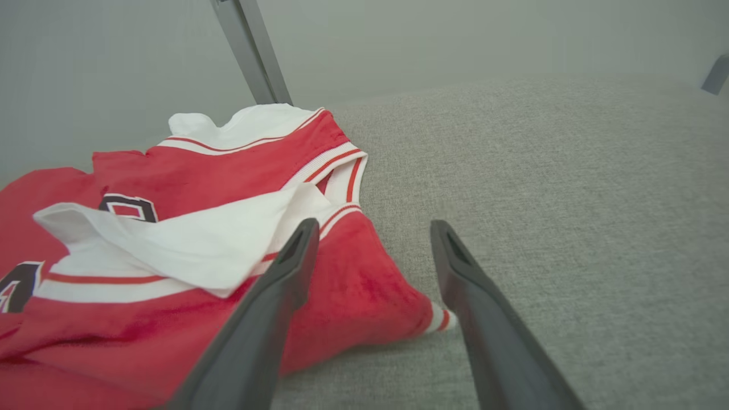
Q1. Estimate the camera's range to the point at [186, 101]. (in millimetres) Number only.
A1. 593

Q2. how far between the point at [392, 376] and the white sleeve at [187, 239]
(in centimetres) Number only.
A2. 11.2

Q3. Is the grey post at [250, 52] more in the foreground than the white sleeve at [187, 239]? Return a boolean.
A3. false

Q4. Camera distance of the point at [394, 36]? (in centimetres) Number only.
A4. 52.5

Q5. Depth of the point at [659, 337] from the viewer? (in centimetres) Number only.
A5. 10.0

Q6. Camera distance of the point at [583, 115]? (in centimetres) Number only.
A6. 21.4

